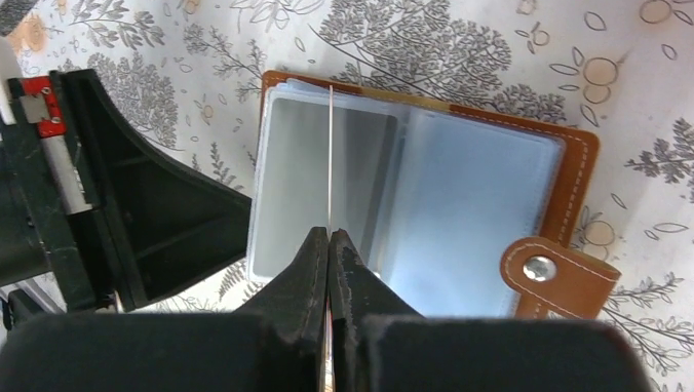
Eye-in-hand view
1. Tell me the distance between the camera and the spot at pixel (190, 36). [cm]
26.1 centimetres
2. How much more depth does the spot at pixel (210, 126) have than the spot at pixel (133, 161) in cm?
8.6 centimetres
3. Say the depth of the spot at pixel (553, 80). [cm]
16.9 centimetres
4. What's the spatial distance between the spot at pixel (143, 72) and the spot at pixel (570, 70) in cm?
25.3 centimetres
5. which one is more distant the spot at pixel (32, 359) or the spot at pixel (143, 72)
the spot at pixel (143, 72)
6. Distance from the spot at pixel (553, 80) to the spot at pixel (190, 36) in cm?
20.2 centimetres
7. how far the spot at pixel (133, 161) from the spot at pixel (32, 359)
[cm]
16.3 centimetres
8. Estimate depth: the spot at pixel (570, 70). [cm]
16.6 centimetres
